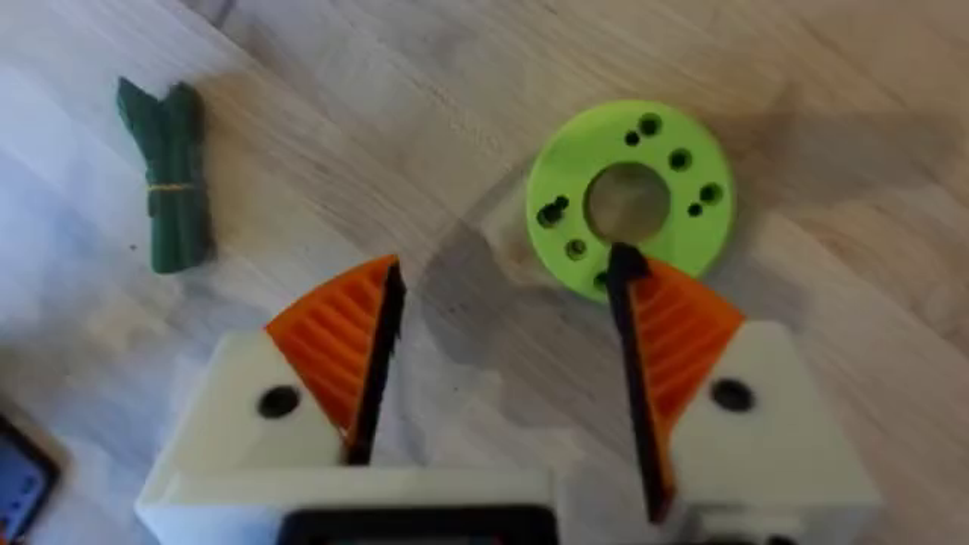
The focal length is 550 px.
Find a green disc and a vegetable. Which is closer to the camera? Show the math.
Green disc: pixel (563, 165), depth ≈ 24.4 cm
Vegetable: pixel (165, 176), depth ≈ 28.0 cm
Depths: 24.4 < 28.0
Answer: green disc
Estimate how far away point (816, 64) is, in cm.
23.6
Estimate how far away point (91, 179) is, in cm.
31.4
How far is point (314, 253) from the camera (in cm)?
29.3
